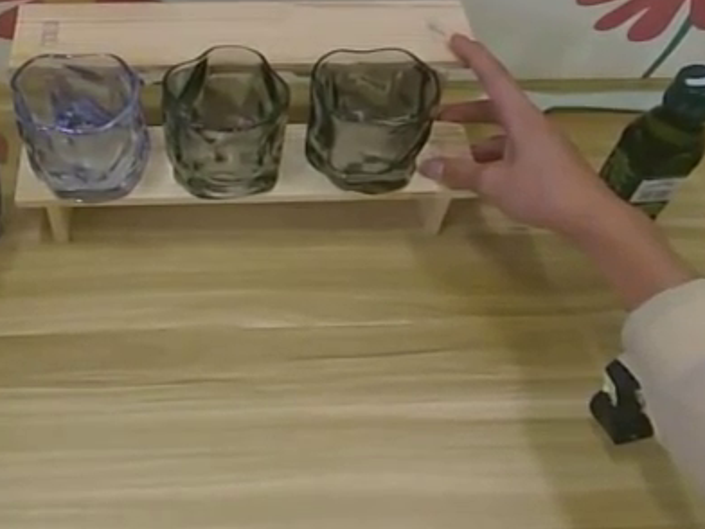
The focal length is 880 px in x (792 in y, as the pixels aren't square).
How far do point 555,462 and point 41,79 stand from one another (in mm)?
389

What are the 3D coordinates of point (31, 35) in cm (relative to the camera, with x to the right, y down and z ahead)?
(-20.2, -16.0, 52.8)

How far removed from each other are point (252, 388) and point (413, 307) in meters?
0.12

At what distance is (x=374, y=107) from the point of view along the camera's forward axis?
0.57m

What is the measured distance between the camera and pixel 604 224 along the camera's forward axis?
0.49 m

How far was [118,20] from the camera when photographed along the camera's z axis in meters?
0.54

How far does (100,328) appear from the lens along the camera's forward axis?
533 millimetres

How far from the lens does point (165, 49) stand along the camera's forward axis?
1.772 ft

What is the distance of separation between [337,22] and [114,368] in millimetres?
286

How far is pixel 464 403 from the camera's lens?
0.54 meters

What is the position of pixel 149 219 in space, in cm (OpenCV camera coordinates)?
(-13.8, -3.4, 59.0)

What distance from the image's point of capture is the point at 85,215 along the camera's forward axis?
58.2 centimetres

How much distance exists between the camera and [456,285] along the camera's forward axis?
0.59 m

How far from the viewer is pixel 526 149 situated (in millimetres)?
524

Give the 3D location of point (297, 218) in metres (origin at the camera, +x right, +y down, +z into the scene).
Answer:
(-0.037, -0.034, 0.600)

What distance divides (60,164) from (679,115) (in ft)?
1.20
